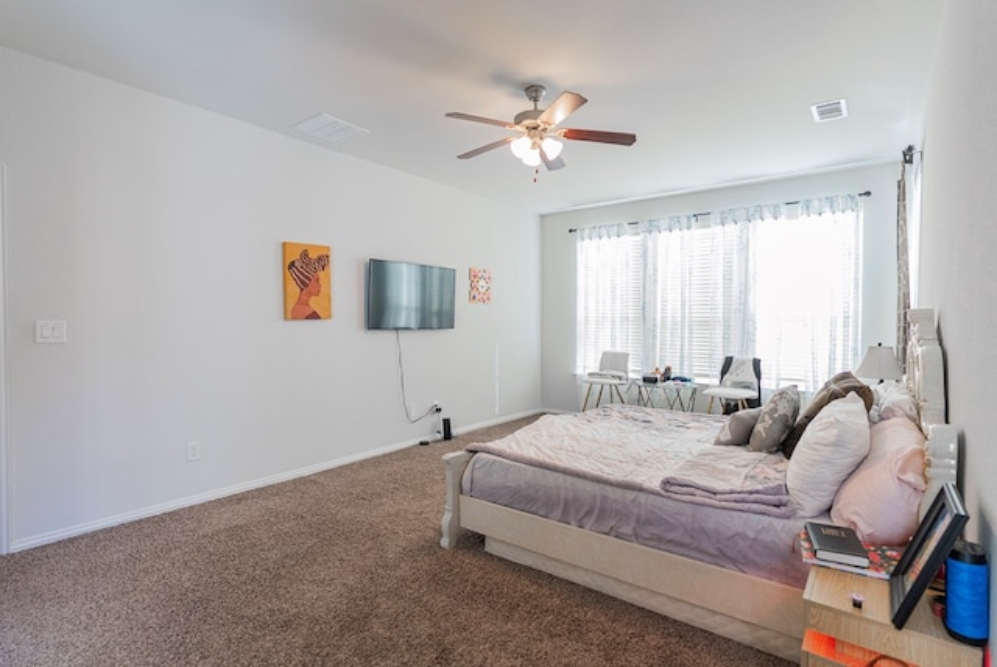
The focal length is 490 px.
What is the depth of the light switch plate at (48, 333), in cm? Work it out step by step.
Opposite edges: (34, 331), (66, 331)
Real span ≈ 19.1 cm
Apparent span = 66 - 34 = 32 px
Depth = focal length * real span / apparent span = 490 * 19.1 / 32 = 292.5 cm
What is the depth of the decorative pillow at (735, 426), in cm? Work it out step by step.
Opposite edges: (715, 444), (761, 407)
Real span ≈ 34.9 cm
Apparent span = sqrt((761 - 715)^2 + (444 - 407)^2) = 59 px
Depth = focal length * real span / apparent span = 490 * 34.9 / 59 = 289.8 cm
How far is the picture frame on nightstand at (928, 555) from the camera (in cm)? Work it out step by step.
Opposite edges: (962, 499), (891, 621)
Real span ≈ 36.9 cm
Apparent span = sqrt((962 - 891)^2 + (621 - 499)^2) = 141 px
Depth = focal length * real span / apparent span = 490 * 36.9 / 141 = 128.2 cm
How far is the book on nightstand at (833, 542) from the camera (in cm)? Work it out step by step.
Opposite edges: (805, 524), (868, 566)
Real span ≈ 24.6 cm
Apparent span = sqrt((868 - 805)^2 + (566 - 524)^2) = 76 px
Depth = focal length * real span / apparent span = 490 * 24.6 / 76 = 158.6 cm
